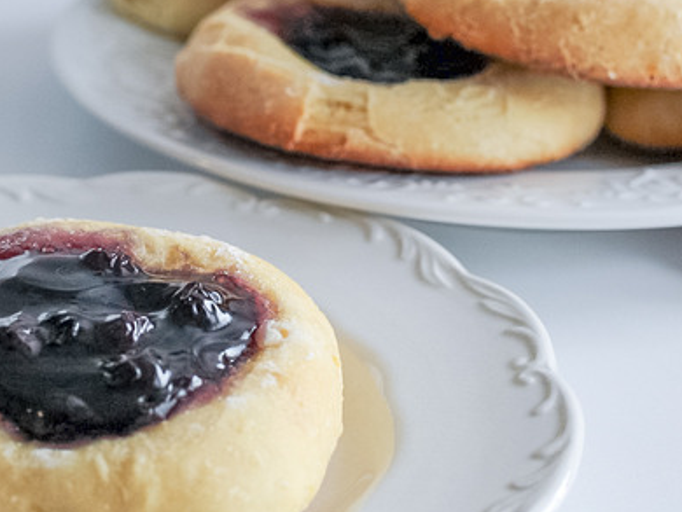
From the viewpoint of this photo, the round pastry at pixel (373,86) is 0.43 meters away.
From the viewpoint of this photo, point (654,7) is 0.41 meters away.
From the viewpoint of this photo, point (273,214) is 0.41 meters away.
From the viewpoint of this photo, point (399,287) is 0.38 meters away.
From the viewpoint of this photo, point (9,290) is 0.35 meters away.
